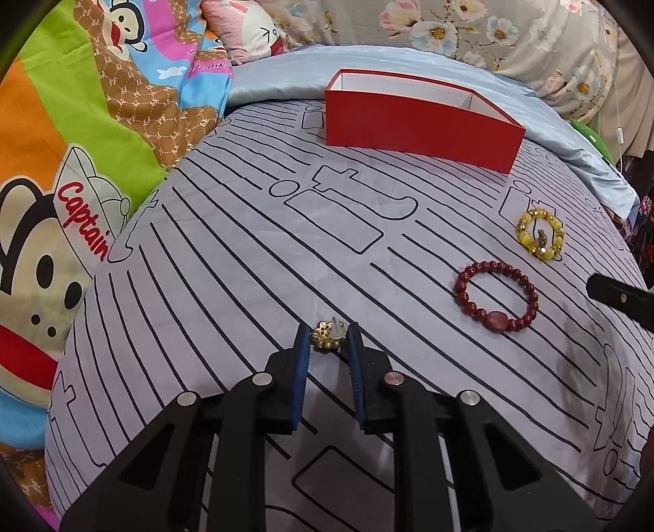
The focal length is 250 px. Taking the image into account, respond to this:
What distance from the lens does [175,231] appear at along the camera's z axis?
0.579 ft

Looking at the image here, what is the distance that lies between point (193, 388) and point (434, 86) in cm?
47.8

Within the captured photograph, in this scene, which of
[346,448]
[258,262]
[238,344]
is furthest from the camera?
[258,262]

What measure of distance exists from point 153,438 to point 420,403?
0.245 feet

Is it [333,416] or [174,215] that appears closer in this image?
[333,416]

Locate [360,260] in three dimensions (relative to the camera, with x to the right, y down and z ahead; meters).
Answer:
(0.021, -0.003, 0.158)

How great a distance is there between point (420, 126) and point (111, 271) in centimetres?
32.2

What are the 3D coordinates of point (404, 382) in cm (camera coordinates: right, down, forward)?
(2.4, 3.7, 7.1)

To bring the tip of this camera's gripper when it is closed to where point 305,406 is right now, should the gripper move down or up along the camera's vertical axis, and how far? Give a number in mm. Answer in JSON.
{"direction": "down", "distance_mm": 32}

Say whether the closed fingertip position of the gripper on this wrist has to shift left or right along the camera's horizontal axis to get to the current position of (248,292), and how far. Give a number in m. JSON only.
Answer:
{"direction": "left", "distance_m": 0.047}

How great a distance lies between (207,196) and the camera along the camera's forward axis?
202 mm

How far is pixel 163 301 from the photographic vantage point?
0.139m

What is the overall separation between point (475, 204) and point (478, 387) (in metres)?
0.159

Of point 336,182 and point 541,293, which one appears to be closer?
point 541,293

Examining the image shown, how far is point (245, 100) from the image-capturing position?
0.363 meters

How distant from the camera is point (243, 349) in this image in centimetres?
12.4

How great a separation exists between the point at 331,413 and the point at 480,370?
84 mm

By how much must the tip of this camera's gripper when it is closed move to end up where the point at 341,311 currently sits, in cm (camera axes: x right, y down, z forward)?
(0.8, -0.9, 0.8)

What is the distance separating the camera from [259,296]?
0.470 ft

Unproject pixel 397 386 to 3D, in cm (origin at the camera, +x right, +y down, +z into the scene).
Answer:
(2.1, 3.7, 6.9)

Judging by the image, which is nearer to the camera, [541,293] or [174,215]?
[541,293]

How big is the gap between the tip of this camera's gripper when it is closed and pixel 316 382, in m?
0.028

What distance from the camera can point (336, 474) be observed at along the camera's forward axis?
0.280 feet

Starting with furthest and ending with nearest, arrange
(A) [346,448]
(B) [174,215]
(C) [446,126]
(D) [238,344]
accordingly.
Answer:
(C) [446,126] > (B) [174,215] > (D) [238,344] > (A) [346,448]

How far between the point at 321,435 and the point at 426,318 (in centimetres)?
8.5

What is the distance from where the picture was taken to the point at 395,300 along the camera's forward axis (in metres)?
0.141

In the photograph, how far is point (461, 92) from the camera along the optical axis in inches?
11.84
